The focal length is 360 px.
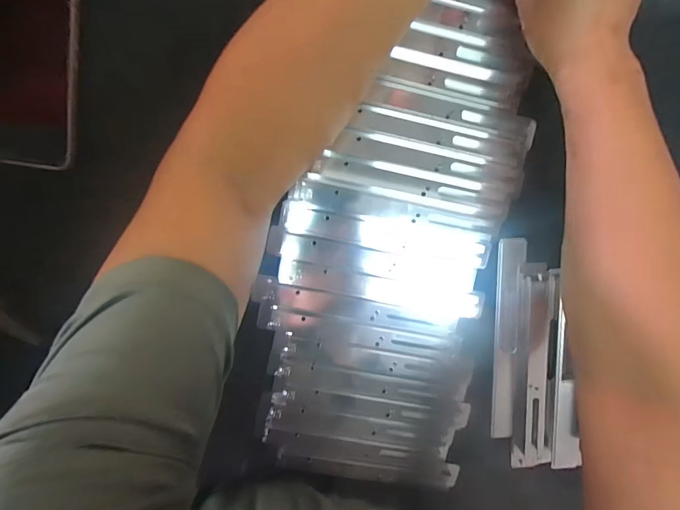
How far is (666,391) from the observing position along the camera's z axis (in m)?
0.222

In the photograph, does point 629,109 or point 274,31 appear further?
point 629,109

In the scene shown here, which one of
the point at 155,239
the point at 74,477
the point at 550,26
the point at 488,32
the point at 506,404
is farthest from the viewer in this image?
the point at 506,404

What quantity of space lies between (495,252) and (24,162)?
0.458 meters

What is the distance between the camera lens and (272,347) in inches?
14.45

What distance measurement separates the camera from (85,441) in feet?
0.471

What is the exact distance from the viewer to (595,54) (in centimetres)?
24.9

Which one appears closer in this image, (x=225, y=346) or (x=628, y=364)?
(x=225, y=346)

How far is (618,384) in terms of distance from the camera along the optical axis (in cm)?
23.9

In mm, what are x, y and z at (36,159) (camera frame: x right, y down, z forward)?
(-299, -94, 356)

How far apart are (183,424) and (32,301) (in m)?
0.295

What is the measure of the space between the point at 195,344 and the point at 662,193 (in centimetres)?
30.7

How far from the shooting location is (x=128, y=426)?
15.5 cm

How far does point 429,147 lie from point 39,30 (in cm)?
41.7

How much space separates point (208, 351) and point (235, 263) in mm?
64

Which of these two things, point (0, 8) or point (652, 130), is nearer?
point (652, 130)

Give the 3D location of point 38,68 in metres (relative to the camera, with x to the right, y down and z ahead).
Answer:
(-0.311, -0.192, 0.372)

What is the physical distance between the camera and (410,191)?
0.340 m

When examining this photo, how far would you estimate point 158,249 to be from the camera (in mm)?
205

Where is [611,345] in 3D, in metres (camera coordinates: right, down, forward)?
(0.184, 0.062, 0.245)

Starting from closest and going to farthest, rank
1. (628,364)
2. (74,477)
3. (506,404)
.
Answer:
(74,477), (628,364), (506,404)

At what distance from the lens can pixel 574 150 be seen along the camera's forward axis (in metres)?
0.276

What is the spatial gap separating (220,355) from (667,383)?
0.270 metres
